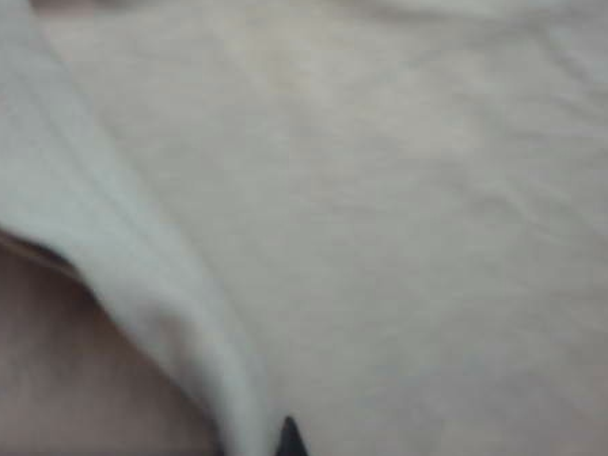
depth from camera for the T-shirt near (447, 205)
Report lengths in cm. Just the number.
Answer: 18.7
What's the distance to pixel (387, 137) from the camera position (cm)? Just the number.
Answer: 18.6
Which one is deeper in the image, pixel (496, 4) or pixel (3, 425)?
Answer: pixel (496, 4)
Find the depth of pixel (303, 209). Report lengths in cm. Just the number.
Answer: 17.9
